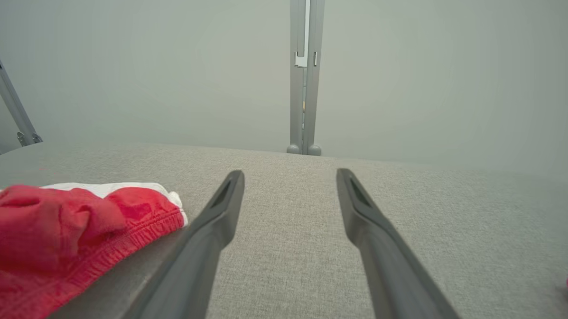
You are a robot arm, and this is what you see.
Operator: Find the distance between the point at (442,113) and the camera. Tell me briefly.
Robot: Depth: 24.1 inches.
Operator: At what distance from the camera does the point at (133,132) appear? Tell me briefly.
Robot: Close to 30.8 inches.
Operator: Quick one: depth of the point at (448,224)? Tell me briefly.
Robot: Looks like 10.0 inches.
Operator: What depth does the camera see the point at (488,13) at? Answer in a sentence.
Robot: That's 19.5 inches.
